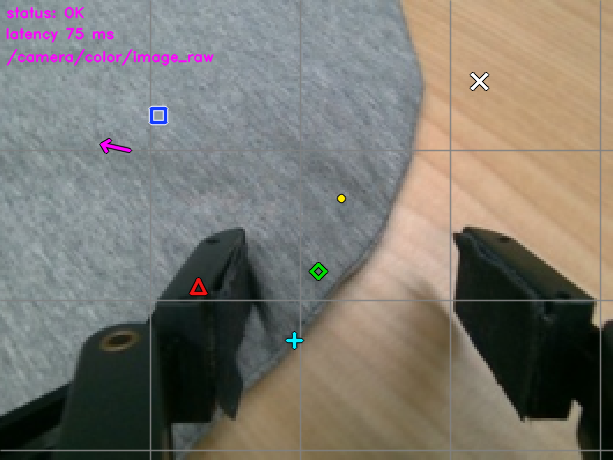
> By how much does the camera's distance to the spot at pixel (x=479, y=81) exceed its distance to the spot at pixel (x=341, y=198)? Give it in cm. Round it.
2 cm
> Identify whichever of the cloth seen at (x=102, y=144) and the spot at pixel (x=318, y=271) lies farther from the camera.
the cloth seen at (x=102, y=144)
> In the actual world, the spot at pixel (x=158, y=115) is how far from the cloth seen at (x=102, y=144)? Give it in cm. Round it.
2 cm
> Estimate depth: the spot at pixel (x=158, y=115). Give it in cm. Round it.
14 cm
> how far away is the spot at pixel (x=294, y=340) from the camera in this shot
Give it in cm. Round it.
10 cm
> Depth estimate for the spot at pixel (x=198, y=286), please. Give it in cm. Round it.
7 cm
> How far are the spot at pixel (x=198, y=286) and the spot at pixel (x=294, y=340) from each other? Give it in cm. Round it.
4 cm
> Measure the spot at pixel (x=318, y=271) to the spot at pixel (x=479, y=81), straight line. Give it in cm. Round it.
9 cm
